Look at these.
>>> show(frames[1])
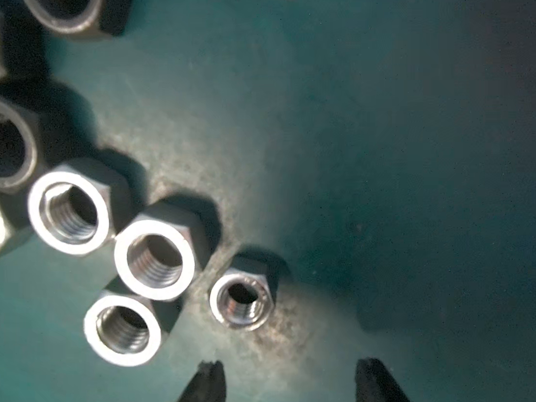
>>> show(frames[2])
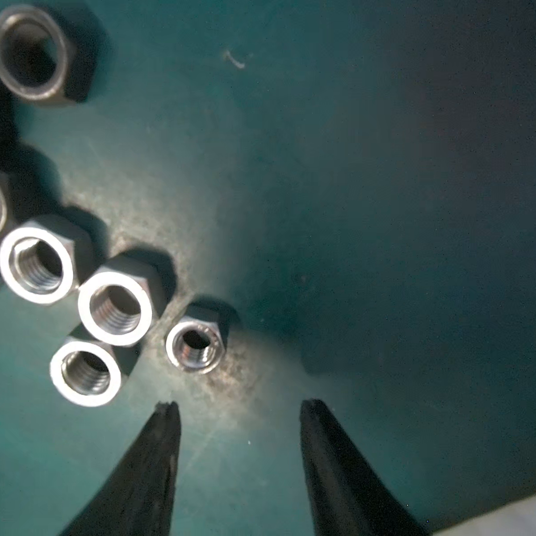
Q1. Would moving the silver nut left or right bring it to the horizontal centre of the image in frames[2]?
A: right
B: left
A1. A: right

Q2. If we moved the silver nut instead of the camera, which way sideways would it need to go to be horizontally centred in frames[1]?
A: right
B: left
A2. A: right

